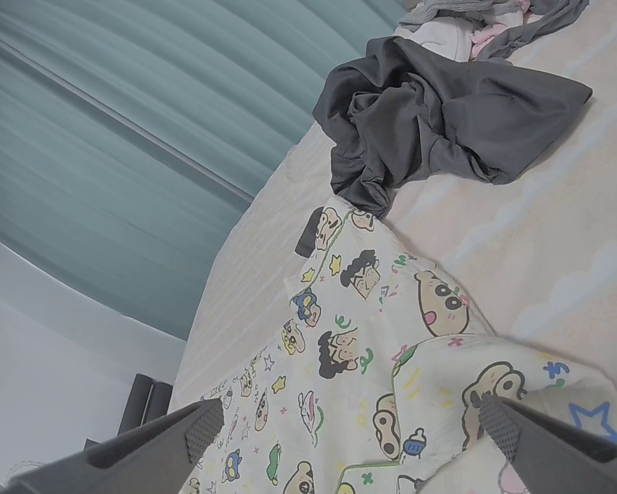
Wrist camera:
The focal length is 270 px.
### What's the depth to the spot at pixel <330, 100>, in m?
approx. 0.291 m

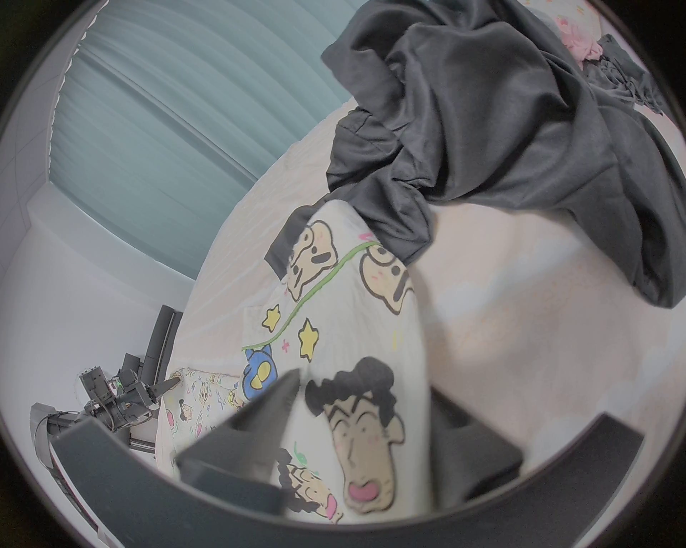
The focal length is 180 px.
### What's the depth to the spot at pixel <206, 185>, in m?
approx. 1.120 m

